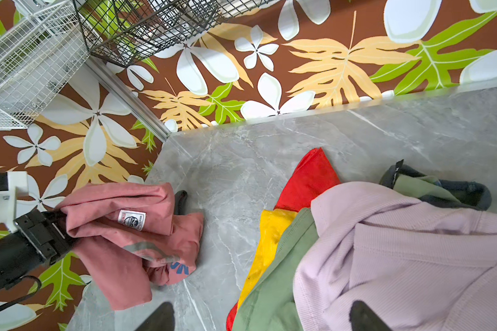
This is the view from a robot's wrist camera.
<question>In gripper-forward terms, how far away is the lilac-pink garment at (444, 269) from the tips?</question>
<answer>It's 6.9 cm.</answer>
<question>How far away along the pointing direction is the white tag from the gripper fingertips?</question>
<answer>25.7 cm forward.</answer>
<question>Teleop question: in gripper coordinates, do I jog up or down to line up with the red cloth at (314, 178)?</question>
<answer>In the gripper frame, the vertical direction toward the red cloth at (314, 178) is down.</answer>
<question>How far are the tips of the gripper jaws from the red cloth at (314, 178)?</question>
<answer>Close to 34.2 cm.</answer>
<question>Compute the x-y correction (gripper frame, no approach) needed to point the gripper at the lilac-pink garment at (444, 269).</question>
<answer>To line the gripper up with the lilac-pink garment at (444, 269) in its own frame, it should move 15.0 cm to the right and 4.9 cm down.</answer>
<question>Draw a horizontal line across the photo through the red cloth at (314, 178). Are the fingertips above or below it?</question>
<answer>In the photo, the fingertips are below the red cloth at (314, 178).</answer>
